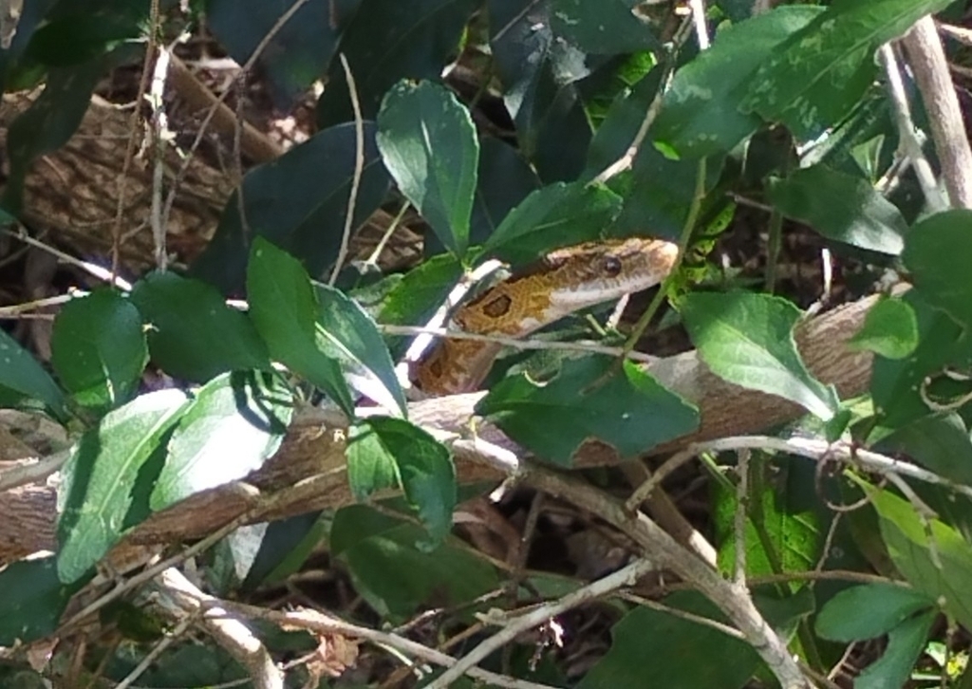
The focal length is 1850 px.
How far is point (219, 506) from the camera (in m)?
0.468
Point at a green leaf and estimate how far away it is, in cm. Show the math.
Position in the image: (589, 410)
Opposite edges: (476, 408), (696, 410)
Apparent size = √((696 − 476)² + (410 − 408)²) = 220 px
Actual size ≈ 5.1 cm
Depth = focal length × actual size ÷ apparent size = 1850 × 5.1 ÷ 220 = 42.9 cm
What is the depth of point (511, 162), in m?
0.572
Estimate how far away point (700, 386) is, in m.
0.456
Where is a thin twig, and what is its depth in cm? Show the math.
Position in the image: (516, 342)
Opposite edges: (378, 326), (656, 358)
Apparent size = √((656 − 378)² + (358 − 326)²) = 280 px
Actual size ≈ 6.7 cm
Depth = focal length × actual size ÷ apparent size = 1850 × 6.7 ÷ 280 = 44.3 cm
